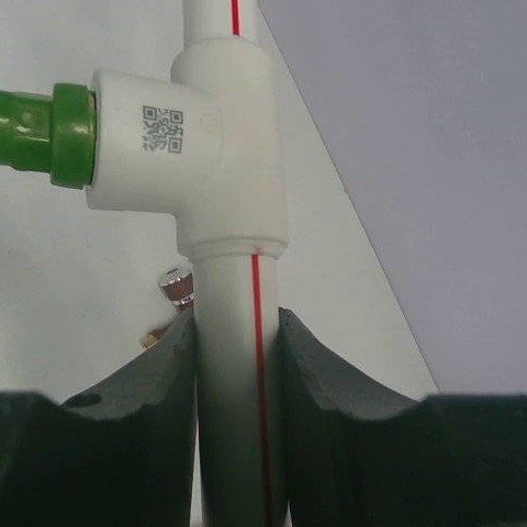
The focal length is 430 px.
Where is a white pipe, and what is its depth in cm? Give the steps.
Pixel: (210, 19)
Opposite edges: (184, 23), (256, 23)
Apparent span = 256 - 184 = 72 px
True span: about 2.2 cm
Depth = focal length * true span / apparent span = 430 * 2.2 / 72 = 13.1 cm
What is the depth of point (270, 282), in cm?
12.2
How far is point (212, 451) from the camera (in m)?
0.114
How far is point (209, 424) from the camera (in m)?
0.116
